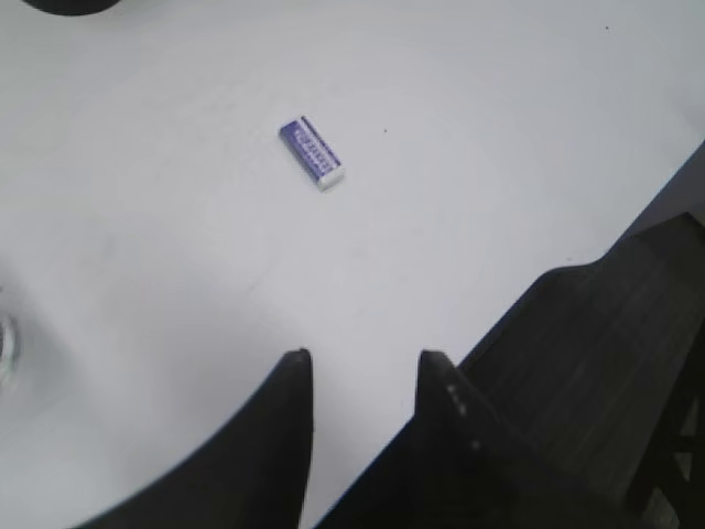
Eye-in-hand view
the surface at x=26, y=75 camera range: 320 millimeters
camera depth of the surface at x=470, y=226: 376 millimeters
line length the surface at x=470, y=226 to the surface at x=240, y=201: 157 millimeters
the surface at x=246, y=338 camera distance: 306 millimeters
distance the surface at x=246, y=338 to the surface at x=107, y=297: 77 millimeters
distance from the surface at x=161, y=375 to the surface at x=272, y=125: 170 millimeters
